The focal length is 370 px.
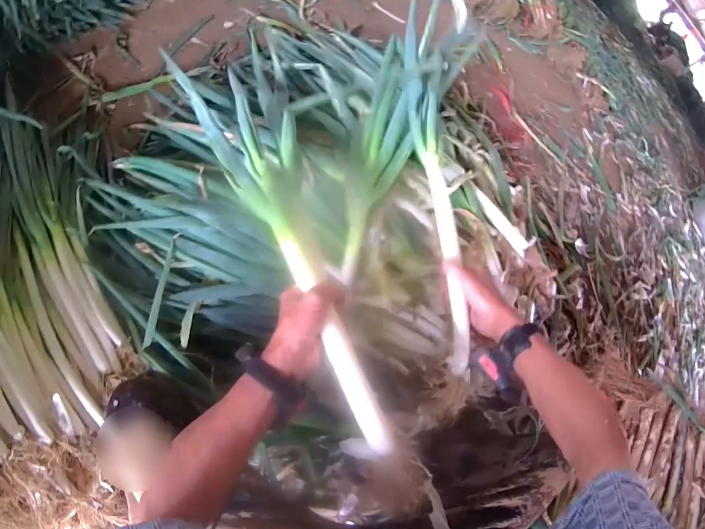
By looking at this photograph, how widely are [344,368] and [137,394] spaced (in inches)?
8.86

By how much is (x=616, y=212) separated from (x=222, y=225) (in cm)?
173.1

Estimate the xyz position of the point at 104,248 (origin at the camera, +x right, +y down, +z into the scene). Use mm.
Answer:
(-553, -27, 689)

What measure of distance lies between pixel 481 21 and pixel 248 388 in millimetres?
1952

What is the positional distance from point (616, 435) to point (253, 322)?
651mm

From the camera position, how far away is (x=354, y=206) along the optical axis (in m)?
0.741

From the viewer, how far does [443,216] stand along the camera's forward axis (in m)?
0.589

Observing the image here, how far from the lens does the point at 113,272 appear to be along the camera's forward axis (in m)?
0.700

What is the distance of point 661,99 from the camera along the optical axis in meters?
2.581

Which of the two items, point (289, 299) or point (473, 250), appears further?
point (473, 250)

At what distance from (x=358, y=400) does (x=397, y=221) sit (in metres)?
0.455

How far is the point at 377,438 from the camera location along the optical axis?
35.9 centimetres

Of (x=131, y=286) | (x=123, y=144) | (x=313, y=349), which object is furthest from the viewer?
(x=123, y=144)

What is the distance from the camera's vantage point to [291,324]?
0.388 m

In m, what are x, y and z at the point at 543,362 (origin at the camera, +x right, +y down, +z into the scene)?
(0.238, 0.126, 0.410)

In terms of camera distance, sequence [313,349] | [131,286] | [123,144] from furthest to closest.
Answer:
[123,144]
[131,286]
[313,349]

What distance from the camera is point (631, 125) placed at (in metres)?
1.923

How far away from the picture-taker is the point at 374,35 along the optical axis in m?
1.270

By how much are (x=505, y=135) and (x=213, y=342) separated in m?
1.208

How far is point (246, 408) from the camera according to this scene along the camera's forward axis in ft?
1.097

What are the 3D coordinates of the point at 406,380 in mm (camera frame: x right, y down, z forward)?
(116, 257, 780)

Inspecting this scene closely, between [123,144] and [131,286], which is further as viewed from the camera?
[123,144]
